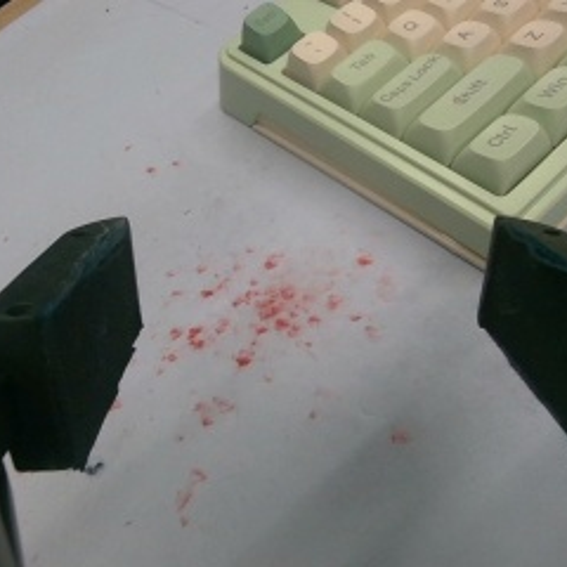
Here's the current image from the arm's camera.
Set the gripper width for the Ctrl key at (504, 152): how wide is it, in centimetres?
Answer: 2.3 cm
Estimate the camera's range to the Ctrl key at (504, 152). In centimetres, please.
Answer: 13.9 cm
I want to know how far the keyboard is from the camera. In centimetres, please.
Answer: 14.9 cm
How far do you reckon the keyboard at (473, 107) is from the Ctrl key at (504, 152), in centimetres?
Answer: 2.0 cm
